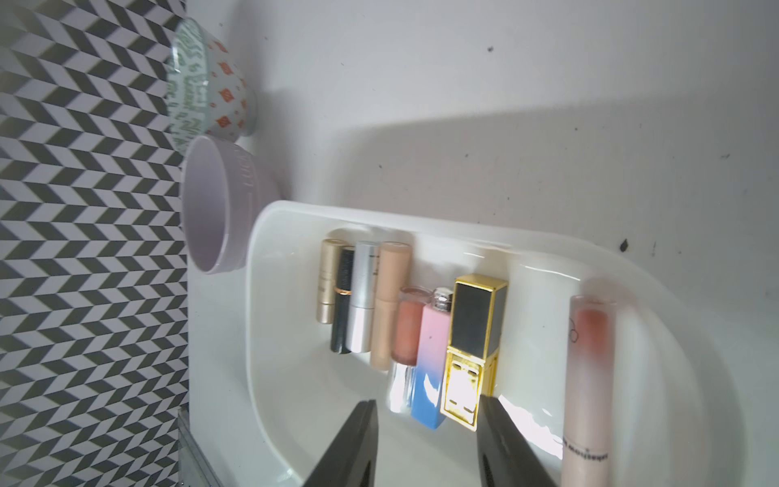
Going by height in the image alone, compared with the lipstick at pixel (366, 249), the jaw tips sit lower.
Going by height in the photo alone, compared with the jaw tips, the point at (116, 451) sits lower.
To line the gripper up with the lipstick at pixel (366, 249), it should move 0.033 metres to the left and 0.008 metres up.
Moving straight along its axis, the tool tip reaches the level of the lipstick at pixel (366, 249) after 0.104 metres.
